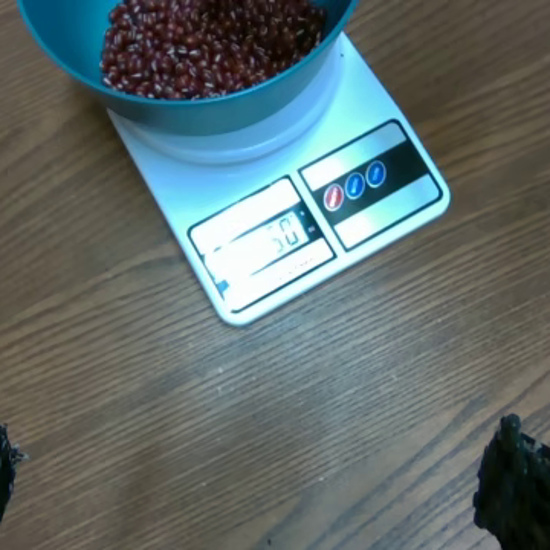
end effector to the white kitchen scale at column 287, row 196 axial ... 0.205 m
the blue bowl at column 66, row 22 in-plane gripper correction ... left by 0.097 m and up by 0.078 m
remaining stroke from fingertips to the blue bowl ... 0.218 m
